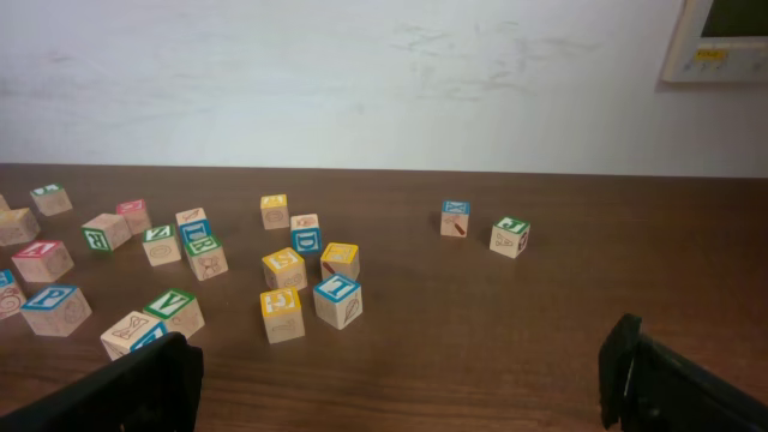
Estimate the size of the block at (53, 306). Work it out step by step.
True size ≈ 4.4 cm
Edges: (43, 290), (71, 332)
Apparent size = √((71 - 43)² + (332 - 290)²) = 50 px
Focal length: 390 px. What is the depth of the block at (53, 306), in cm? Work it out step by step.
Distance = focal length · true size / apparent size = 390 · 4.4 / 50 = 34.3 cm
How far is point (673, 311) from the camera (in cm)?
34.5
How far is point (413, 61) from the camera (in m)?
0.545
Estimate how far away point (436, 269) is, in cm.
40.3
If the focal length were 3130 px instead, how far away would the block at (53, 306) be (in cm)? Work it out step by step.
Distance = focal length · true size / apparent size = 3130 · 4.4 / 50 = 275.4 cm
